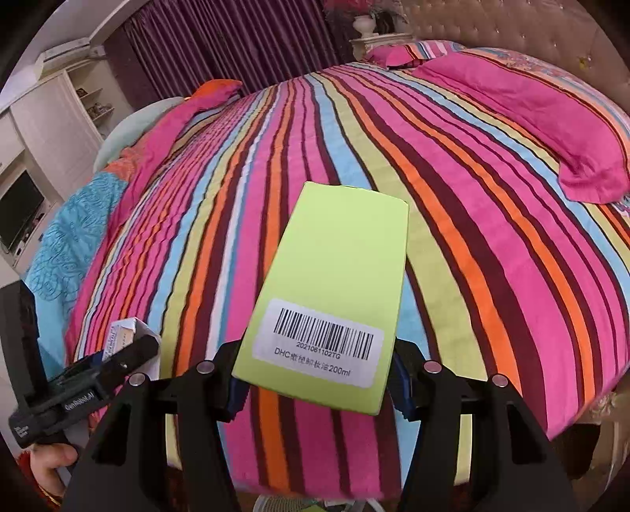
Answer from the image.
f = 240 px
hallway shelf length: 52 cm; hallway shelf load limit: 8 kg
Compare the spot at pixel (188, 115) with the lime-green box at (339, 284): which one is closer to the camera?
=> The lime-green box at (339, 284).
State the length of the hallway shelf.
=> 52 cm
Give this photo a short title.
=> Gripper holding box over bed
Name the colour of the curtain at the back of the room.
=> The curtain is dark purple.
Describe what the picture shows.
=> A black gripper holds a lime-green box with a barcode label in front of a bed with a colourful striped cover, while a second gripper at the left holds a small white box.
